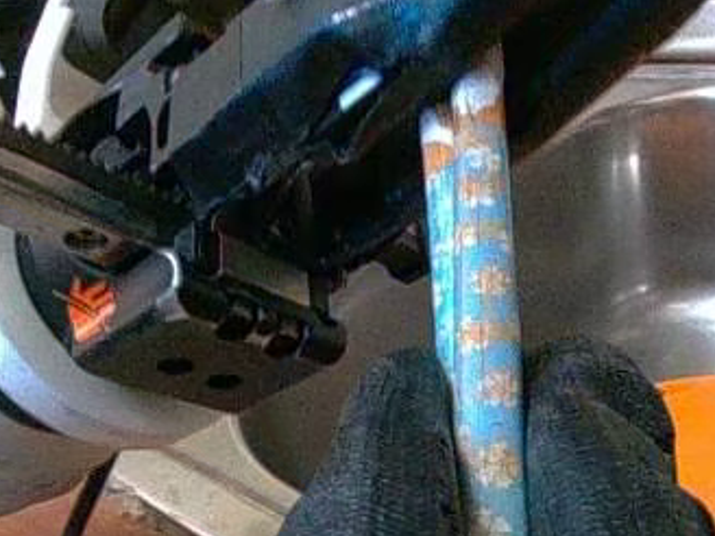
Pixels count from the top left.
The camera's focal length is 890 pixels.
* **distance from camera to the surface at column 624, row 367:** 9.0 centimetres
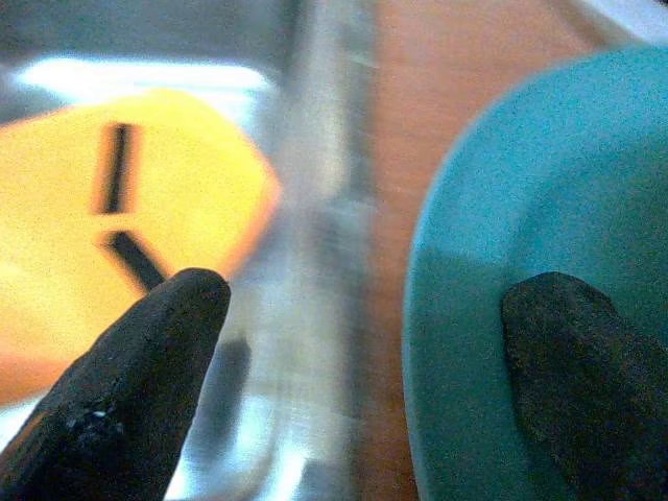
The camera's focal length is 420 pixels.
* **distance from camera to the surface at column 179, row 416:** 7.4 centimetres
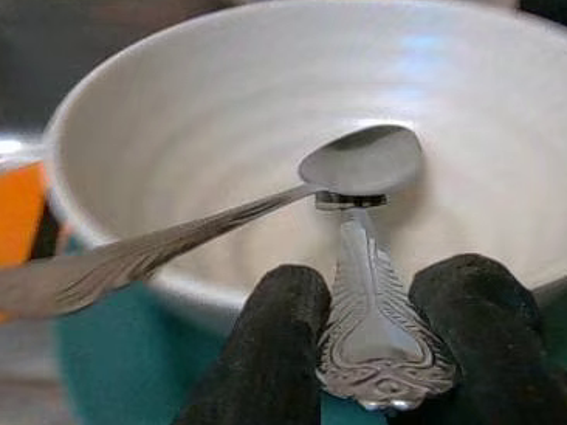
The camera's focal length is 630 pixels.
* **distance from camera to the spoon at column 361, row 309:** 9.3 centimetres
